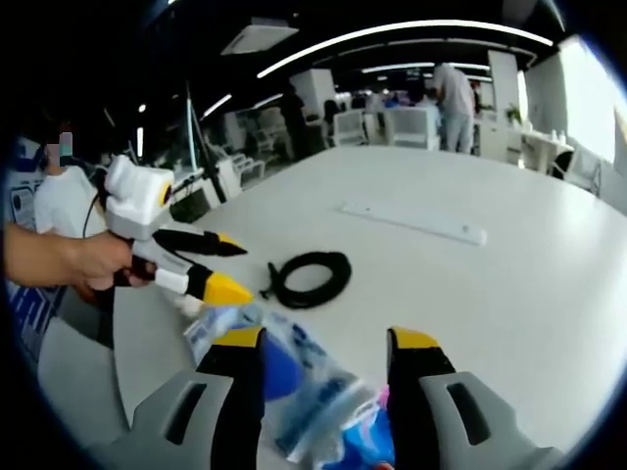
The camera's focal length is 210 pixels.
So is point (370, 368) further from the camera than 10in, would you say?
No
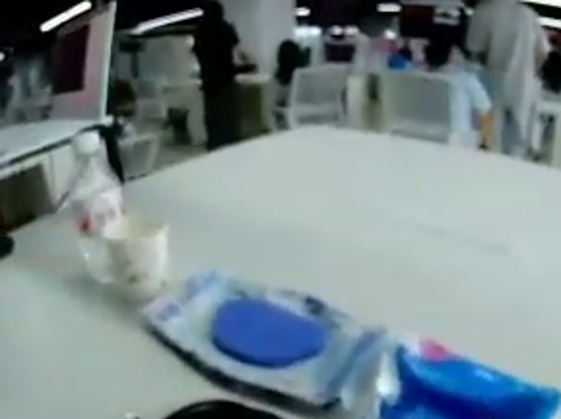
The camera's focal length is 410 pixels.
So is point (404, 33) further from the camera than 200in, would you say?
No
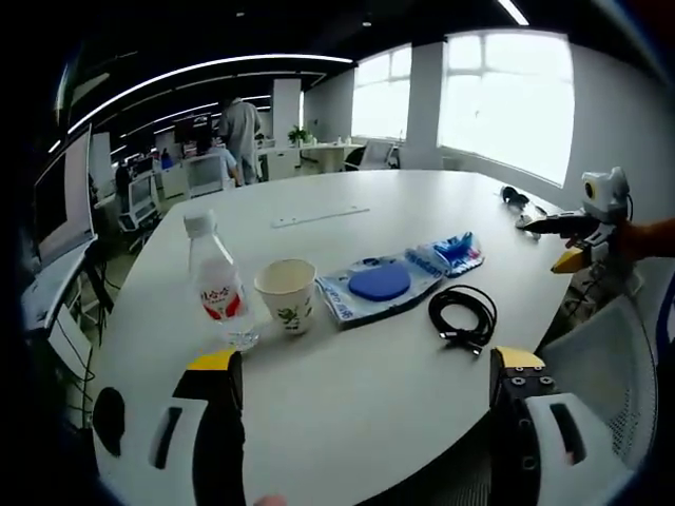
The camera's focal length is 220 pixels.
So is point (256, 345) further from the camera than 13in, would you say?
No
